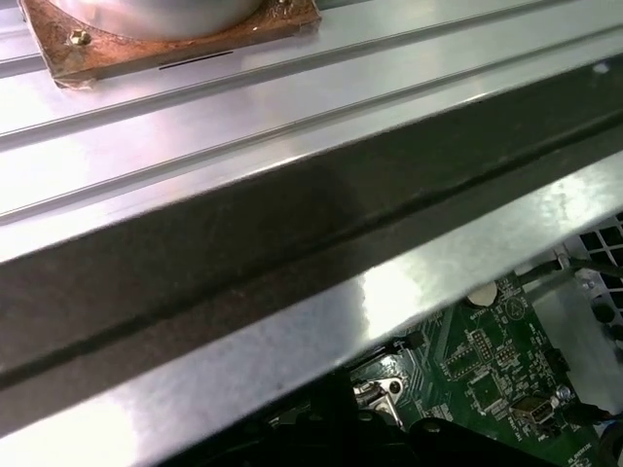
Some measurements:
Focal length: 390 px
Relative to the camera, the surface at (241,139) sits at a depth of 0.217m.
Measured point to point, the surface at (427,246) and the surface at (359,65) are 0.238m apart.
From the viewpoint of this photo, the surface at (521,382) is 0.204m away.
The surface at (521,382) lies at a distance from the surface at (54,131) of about 0.276m.
